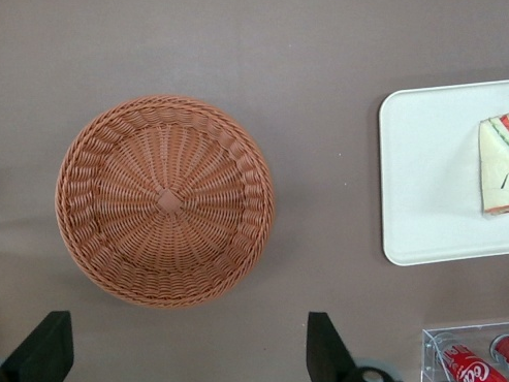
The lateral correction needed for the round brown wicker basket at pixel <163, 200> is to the left.
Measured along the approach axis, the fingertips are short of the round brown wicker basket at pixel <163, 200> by 42.2 cm.
